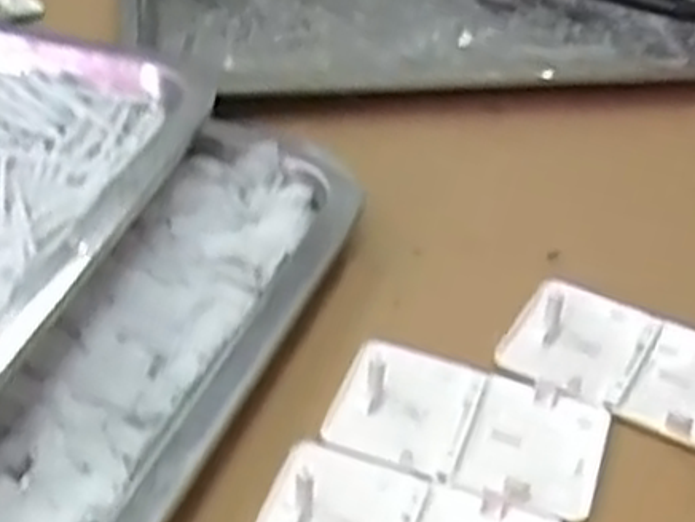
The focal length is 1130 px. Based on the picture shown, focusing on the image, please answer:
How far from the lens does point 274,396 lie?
1.332ft

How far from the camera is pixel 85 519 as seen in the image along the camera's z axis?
1.095 ft

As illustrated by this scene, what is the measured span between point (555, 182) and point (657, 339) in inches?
7.23

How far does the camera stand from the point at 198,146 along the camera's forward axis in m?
0.483

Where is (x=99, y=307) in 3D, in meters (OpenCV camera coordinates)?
(-0.091, 0.017, 0.406)

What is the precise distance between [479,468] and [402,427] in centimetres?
2.9

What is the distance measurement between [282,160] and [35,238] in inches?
4.54

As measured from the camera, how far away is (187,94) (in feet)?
1.591

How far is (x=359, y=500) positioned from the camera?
1.173 ft

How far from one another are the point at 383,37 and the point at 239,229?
19.4 centimetres

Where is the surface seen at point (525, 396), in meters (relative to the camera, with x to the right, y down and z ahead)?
(0.060, 0.046, 0.396)

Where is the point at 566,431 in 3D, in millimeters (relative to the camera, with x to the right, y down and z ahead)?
(71, 56, 384)

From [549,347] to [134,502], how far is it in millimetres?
167

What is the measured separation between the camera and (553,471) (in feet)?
1.209

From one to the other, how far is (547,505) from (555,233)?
0.901 feet

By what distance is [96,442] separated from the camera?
14.25 inches

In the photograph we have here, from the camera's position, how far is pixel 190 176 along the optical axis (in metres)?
0.465

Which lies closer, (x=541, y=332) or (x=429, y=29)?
(x=541, y=332)

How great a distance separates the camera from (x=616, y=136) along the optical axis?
0.570m
